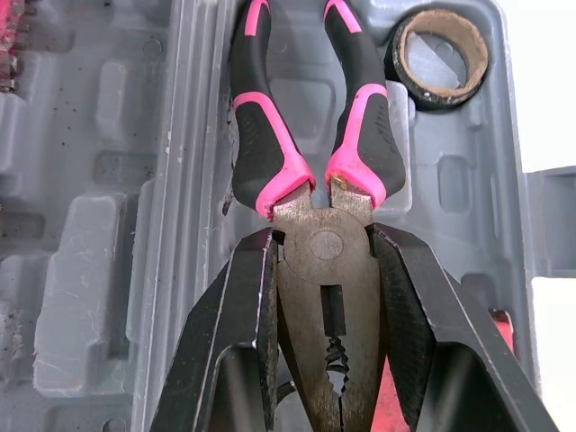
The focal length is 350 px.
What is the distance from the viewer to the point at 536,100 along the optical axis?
0.143 m

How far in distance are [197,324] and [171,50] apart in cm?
10.0

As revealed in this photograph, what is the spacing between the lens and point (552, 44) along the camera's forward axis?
15.2cm

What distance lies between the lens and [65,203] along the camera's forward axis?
127 mm

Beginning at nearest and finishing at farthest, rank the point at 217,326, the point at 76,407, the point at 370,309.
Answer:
1. the point at 217,326
2. the point at 370,309
3. the point at 76,407

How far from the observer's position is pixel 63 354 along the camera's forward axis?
4.42 inches

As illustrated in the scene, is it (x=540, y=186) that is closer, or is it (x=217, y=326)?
(x=217, y=326)

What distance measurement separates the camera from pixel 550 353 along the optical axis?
121 mm

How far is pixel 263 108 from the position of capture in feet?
0.356

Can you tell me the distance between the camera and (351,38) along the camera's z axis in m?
0.125

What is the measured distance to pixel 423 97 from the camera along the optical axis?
0.436 ft

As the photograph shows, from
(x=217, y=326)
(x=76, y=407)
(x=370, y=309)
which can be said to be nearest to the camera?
(x=217, y=326)

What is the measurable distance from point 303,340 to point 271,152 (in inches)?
1.95

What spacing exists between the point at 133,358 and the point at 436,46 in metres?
0.160

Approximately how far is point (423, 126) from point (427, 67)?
0.024 m

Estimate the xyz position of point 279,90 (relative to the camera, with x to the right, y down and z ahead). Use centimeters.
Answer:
(-0.4, -4.8, 13.3)

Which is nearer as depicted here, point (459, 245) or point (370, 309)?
point (370, 309)

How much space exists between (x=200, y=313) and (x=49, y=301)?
0.081m

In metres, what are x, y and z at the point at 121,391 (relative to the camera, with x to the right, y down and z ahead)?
(-0.054, 0.056, 0.112)

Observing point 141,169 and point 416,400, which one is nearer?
point 416,400

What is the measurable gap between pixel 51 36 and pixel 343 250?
142 millimetres

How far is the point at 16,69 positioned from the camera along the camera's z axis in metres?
0.132

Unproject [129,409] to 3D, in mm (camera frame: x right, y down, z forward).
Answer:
(-51, 62, 112)
